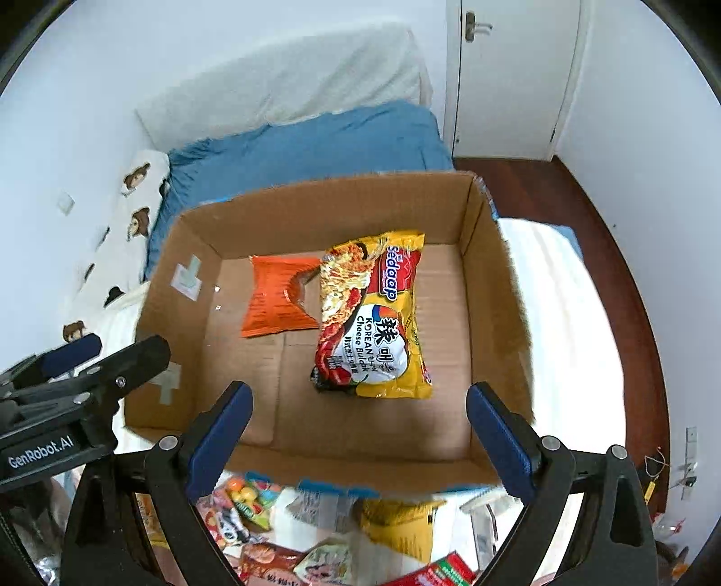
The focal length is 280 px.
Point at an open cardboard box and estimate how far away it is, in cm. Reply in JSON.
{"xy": [491, 279], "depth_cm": 22.2}
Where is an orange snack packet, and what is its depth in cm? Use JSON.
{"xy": [275, 301], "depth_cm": 30.2}
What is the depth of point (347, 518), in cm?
22.8
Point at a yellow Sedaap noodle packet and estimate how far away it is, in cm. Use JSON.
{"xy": [375, 316], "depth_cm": 25.8}
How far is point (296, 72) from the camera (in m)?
1.02
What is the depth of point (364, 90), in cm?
115.1
